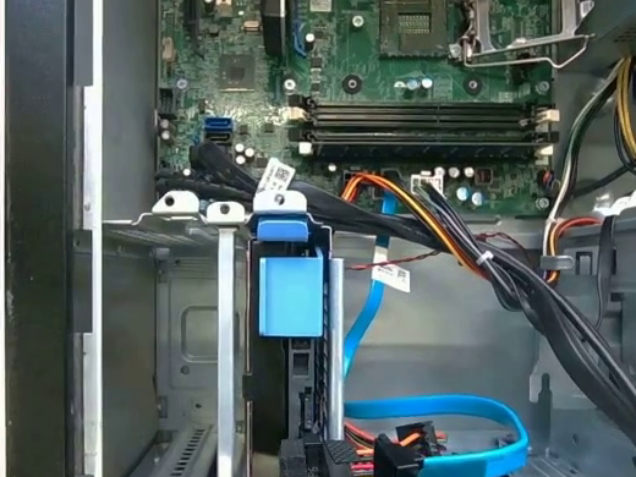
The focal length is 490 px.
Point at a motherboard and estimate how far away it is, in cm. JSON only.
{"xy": [336, 77], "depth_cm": 30.0}
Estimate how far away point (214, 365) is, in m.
0.318
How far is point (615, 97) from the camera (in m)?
0.300
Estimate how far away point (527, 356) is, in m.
0.320
